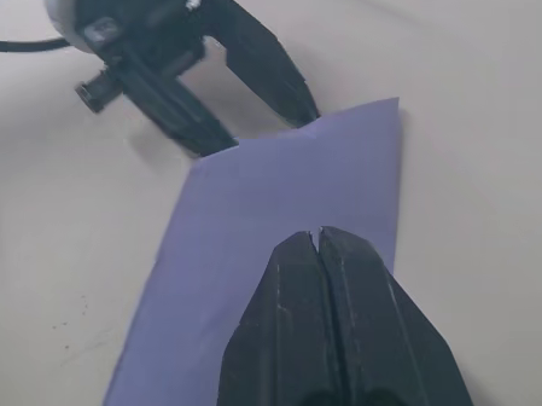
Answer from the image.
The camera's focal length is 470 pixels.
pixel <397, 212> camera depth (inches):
6.1
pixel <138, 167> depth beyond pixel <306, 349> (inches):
6.0
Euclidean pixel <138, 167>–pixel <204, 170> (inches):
1.8
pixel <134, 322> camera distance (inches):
6.5
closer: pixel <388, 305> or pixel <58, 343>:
pixel <388, 305>
